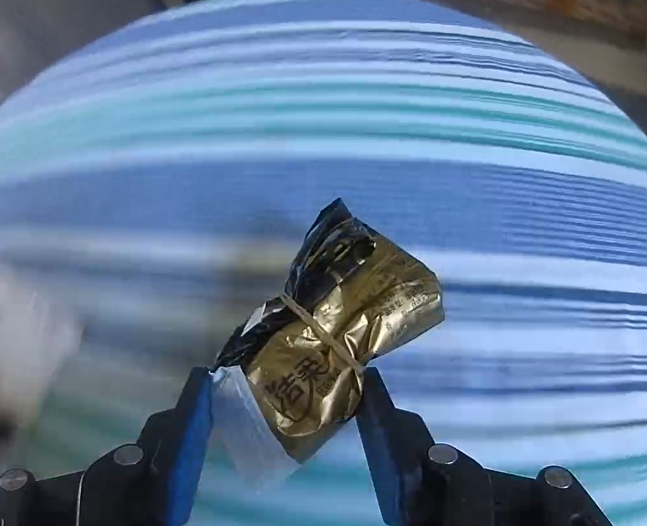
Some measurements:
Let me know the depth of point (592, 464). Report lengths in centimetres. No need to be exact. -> 10 centimetres.
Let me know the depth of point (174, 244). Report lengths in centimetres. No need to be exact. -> 16 centimetres.
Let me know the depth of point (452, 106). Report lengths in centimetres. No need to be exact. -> 19 centimetres.
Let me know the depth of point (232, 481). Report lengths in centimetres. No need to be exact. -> 11 centimetres.
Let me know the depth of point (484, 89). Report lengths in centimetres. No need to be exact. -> 19 centimetres.
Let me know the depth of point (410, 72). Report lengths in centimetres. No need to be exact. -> 21 centimetres.
